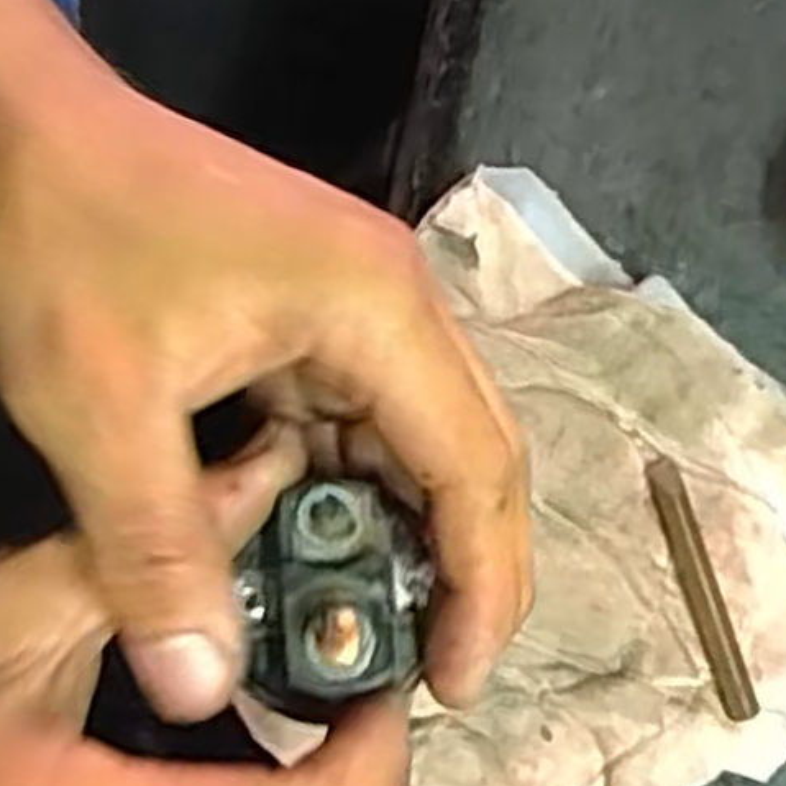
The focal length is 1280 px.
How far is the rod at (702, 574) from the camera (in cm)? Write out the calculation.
Edges: (654, 457), (745, 720)
Actual size: about 7.2 cm
Size in the image = sqrt((745 - 654)^2 + (720 - 457)^2) = 278 px
Depth = focal length * actual size / size in the image = 1280 * 7.2 / 278 = 33.2 cm
